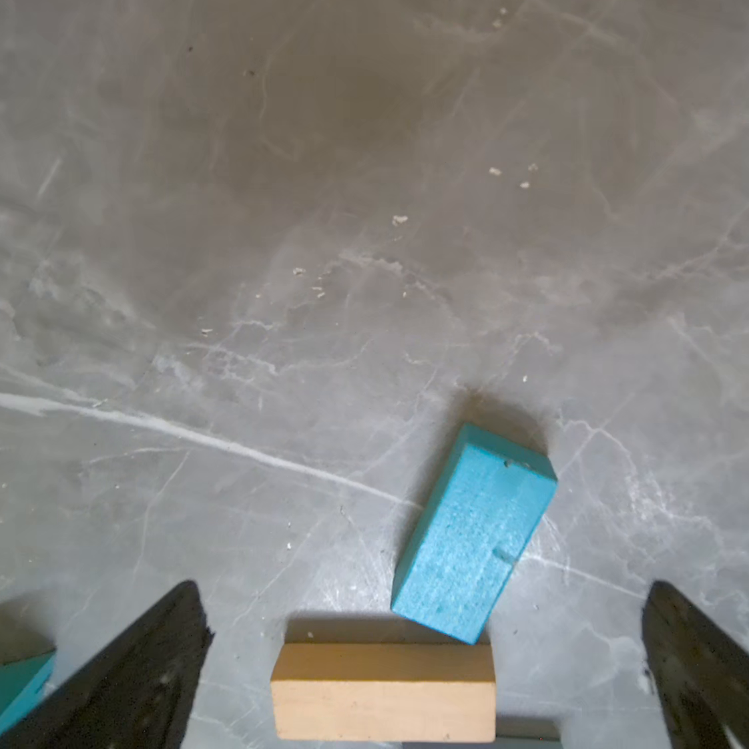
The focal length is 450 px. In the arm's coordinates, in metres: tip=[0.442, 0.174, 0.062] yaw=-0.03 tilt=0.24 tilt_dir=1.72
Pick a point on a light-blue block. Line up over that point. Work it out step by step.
Light-blue block: pixel (495, 488)
Spot straight below the gripper: (413, 472)
Gap right in the image ≈ 0.024 m
Gap up in the image ≈ 0.004 m
Image right, in the arm's axes = (cos(yaw), sin(yaw)) = (cos(-0.03), sin(-0.03)) = (1.000, -0.030)
Image up, in the arm's axes = (-sin(yaw), cos(yaw)) = (0.030, 1.000)
Move = gap right × image right + gap up × image up = 0.024 × (1.000, -0.030) + 0.004 × (0.030, 1.000) = (0.024, 0.003) m
New position = tip + move = (0.442, 0.174) + (0.024, 0.003) = (0.466, 0.177) m
Distance to move = √(0.024² + 0.003²) = 0.024 m
Lined up already (within 0.02 m)? 0.024 ≥ 0.02, so no
